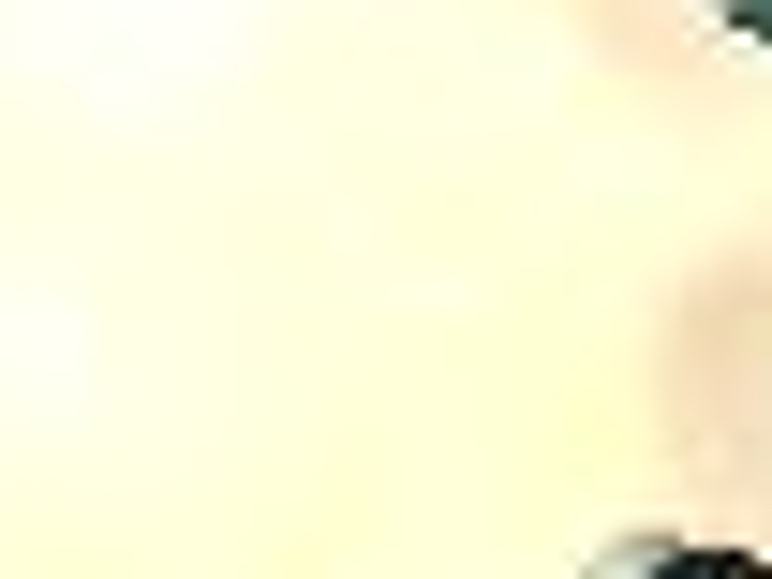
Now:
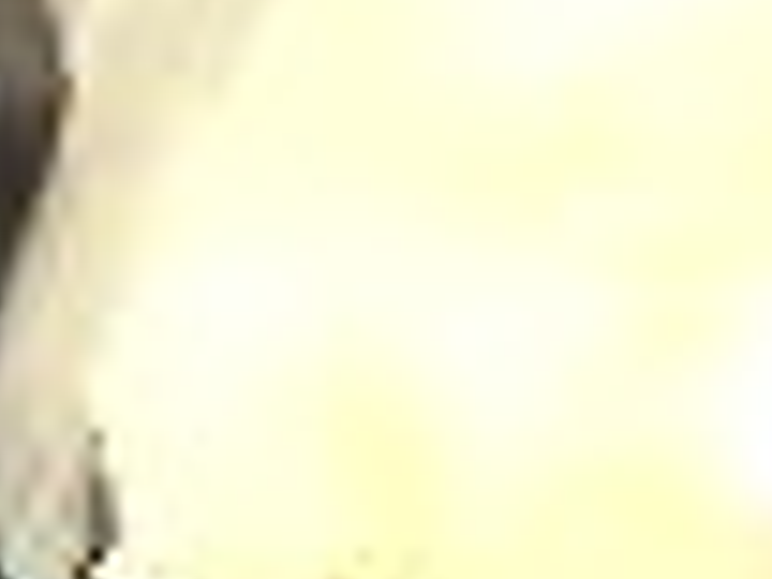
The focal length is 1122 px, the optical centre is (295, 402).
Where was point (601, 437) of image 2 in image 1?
out of view
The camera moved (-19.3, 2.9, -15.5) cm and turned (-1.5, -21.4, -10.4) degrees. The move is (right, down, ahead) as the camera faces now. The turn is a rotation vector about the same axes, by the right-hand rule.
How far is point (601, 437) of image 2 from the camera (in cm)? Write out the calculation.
Match in image 1: out of view, so can't triangulate
Depth by eye ≈ 48.0 cm
